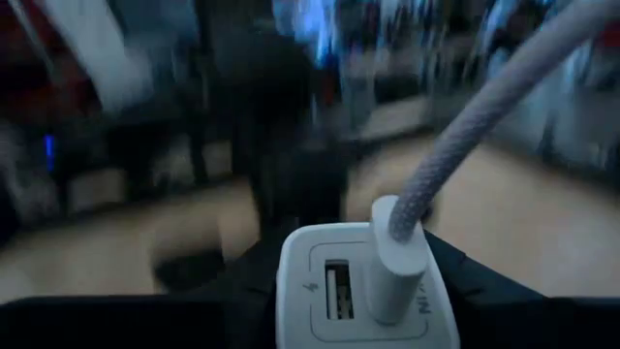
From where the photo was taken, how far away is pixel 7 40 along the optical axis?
1.535 m

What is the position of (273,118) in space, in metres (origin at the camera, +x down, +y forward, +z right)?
(-0.035, 0.195, -0.024)

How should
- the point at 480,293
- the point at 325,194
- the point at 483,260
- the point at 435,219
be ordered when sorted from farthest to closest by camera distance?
the point at 435,219 > the point at 483,260 > the point at 325,194 > the point at 480,293

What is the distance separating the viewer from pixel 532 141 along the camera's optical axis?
0.433 metres

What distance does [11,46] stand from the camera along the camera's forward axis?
5.084 ft

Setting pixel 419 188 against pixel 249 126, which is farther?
pixel 249 126

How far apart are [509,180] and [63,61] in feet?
7.080

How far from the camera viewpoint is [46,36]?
1.615 m

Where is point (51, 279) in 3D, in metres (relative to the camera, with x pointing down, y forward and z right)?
(0.121, 0.359, -0.302)

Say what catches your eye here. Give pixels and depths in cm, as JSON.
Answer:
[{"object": "white charger block", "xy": [363, 292], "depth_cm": 6.7}]

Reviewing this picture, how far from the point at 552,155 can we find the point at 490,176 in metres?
0.092

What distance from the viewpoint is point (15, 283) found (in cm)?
36.2

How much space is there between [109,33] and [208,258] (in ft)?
8.146

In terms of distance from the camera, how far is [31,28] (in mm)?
1554

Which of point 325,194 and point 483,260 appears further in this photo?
point 483,260

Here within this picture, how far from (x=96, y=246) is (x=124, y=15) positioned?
0.548 metres

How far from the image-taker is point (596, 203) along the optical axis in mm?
312

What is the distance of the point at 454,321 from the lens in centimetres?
6.2
